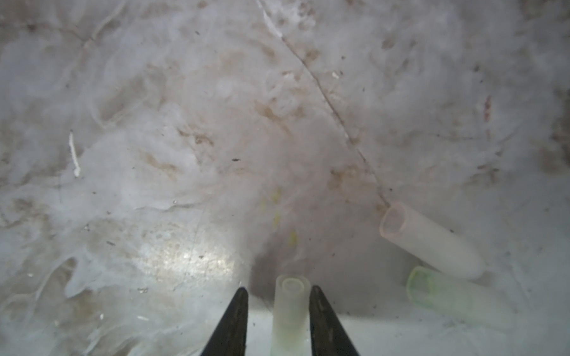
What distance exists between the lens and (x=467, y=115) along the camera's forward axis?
88 mm

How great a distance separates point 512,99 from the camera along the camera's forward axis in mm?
87

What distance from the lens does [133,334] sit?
4.24 inches

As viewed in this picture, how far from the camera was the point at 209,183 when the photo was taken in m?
0.095

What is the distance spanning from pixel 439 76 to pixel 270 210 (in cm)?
8.6

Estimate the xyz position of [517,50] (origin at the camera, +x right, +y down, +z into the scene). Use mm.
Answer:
(89, -46, 84)

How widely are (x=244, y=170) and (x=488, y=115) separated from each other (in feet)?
0.335

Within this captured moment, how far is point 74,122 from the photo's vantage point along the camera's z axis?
0.091 metres

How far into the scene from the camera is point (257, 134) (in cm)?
9.1

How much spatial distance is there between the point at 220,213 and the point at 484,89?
0.119m

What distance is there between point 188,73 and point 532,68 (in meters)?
0.136

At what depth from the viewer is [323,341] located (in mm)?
68

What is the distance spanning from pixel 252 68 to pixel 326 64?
0.030 m

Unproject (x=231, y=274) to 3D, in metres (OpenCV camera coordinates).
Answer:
(-0.026, 0.043, 0.101)

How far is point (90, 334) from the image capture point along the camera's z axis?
0.355 ft

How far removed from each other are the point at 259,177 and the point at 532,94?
0.371 ft

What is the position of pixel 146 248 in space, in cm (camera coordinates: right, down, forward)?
(-6.6, 3.2, 10.0)

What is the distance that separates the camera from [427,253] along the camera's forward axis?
9.0 centimetres
